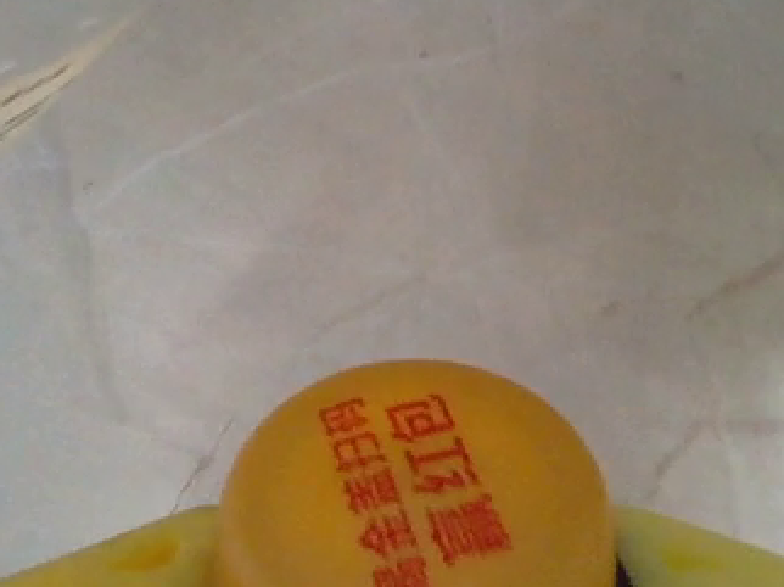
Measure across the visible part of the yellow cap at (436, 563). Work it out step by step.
Real size: about 3.1 cm
Endpoints: (217, 576), (611, 554)
Size in pixels = sqrt((611 - 217)^2 + (576 - 554)^2) = 395 px
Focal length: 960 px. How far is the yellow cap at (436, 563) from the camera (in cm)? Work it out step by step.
Depth = focal length * real size / size in pixels = 960 * 3.1 / 395 = 7.5 cm
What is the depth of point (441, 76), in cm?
10.1
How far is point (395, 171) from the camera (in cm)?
11.0
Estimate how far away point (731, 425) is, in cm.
10.5
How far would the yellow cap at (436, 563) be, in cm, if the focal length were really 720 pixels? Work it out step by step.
Depth = focal length * real size / size in pixels = 720 * 3.1 / 395 = 5.7 cm
